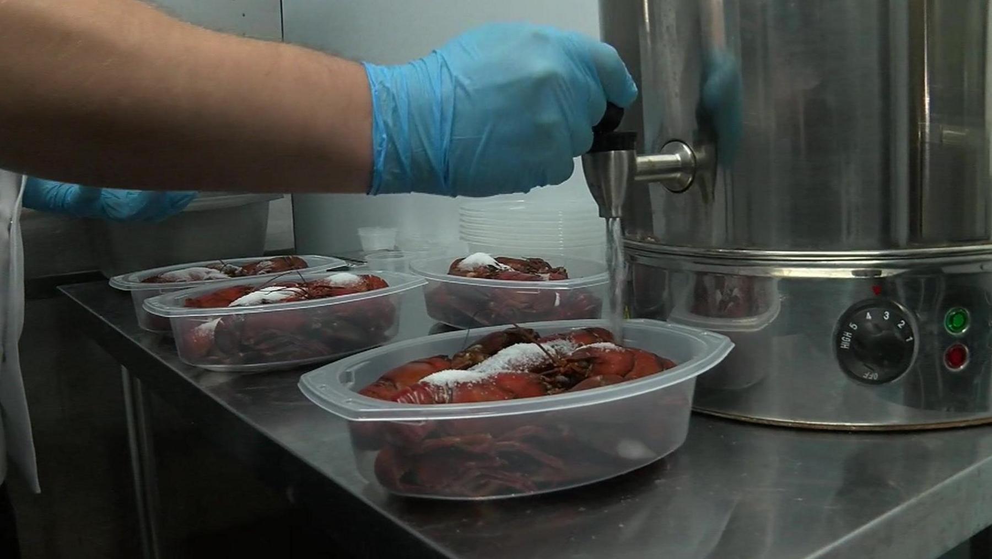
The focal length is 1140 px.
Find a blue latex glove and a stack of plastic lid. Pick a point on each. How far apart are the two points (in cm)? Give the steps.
Blue latex glove: at (492, 111), depth ≈ 62.6 cm
Stack of plastic lid: at (533, 227), depth ≈ 106.3 cm
Difference in the image plane ≈ 5.7 cm
Depth difference = 106.3 - 62.6 = 43.7 cm
Straight-line distance = √(difference in the image plane² + depth difference²) = √(5.7² + 43.7²) = 44.1 cm
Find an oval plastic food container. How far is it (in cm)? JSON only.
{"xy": [517, 424], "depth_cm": 55.1}
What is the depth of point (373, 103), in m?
0.617
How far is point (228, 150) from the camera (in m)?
0.579
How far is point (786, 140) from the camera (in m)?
0.619
